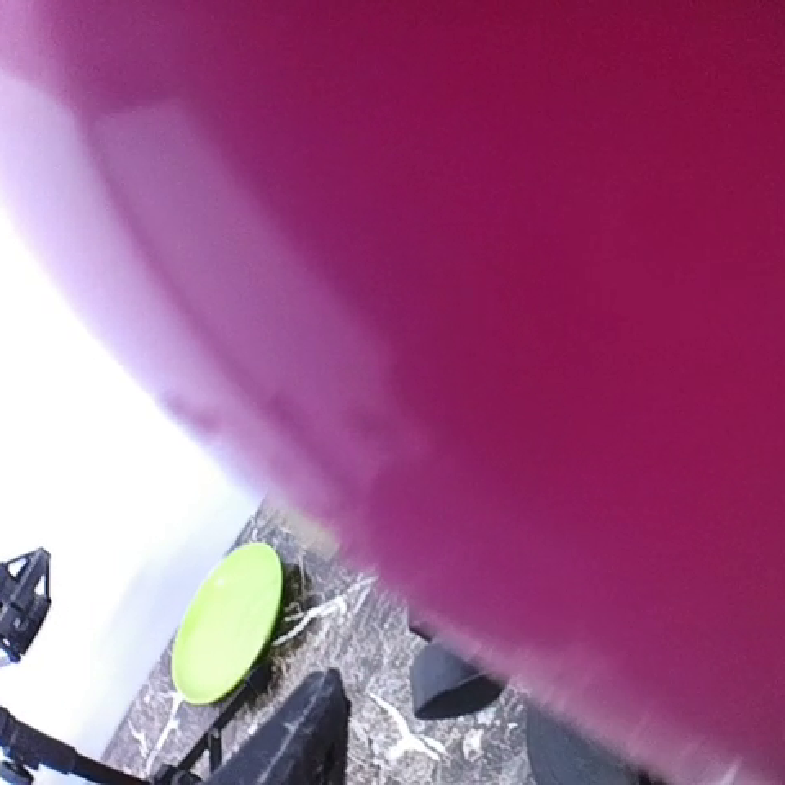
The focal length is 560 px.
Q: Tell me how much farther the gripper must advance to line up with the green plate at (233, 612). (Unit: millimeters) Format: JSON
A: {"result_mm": 248}
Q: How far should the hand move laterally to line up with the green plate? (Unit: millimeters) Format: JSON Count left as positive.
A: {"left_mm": 207}
